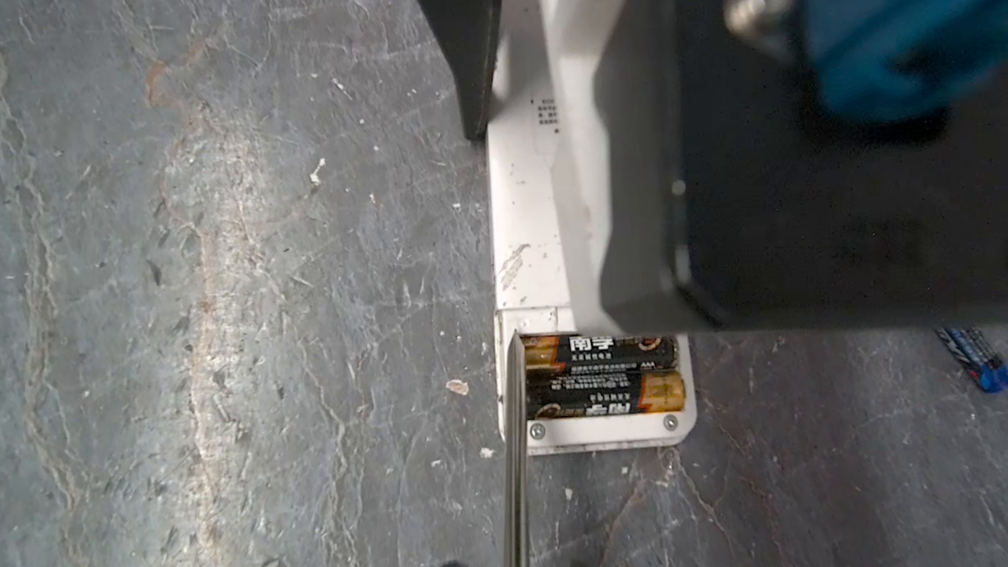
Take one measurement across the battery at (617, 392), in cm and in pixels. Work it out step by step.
True size ≈ 4.3 cm
Edge pixels: (527, 397), (685, 389)
Apparent size = √((685 - 527)² + (397 - 389)²) = 158 px
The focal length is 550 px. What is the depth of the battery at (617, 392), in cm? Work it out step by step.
Distance from the camera = focal length × true size / apparent size = 550 × 4.3 / 158 = 15.0 cm
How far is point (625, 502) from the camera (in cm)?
15.8
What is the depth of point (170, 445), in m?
0.149
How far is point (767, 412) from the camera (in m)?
0.167
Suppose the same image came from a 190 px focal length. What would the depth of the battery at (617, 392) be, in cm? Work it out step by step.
Distance from the camera = focal length × true size / apparent size = 190 × 4.3 / 158 = 5.2 cm
